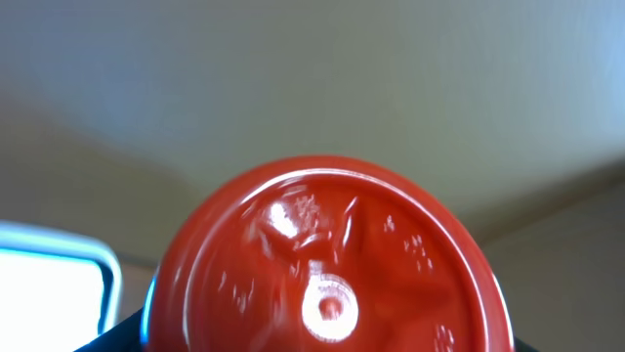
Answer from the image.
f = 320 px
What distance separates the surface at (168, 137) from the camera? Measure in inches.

8.0

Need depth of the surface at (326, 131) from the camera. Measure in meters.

0.245

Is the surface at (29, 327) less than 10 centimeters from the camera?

no

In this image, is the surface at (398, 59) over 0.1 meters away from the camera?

yes

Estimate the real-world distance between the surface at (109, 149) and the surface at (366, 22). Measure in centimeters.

17.3

